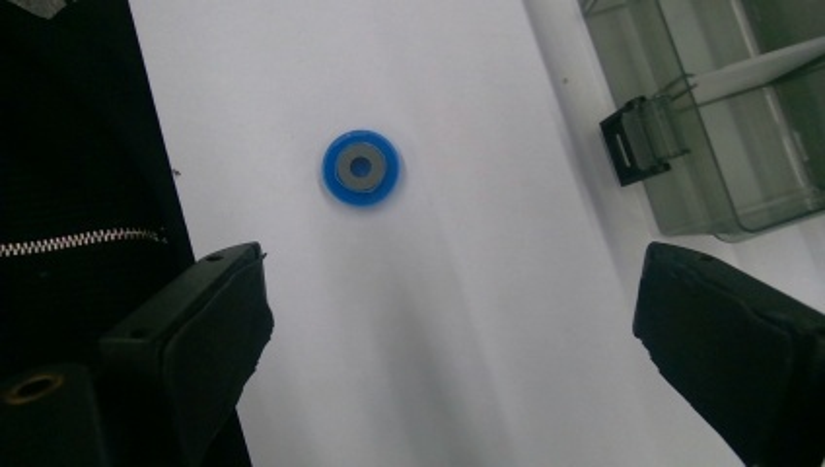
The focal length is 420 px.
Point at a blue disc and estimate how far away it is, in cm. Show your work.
Location: (362, 162)
Opposite edges: (323, 168), (397, 168)
Size in the image = 397 - 323 = 74 px
Physical size ~ 2.8 cm
Distance = focal length * physical size / size in the image = 420 * 2.8 / 74 = 15.9 cm
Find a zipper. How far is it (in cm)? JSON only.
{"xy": [107, 236], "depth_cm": 19.8}
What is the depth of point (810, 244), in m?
0.167
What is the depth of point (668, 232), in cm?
16.0
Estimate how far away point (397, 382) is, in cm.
16.1
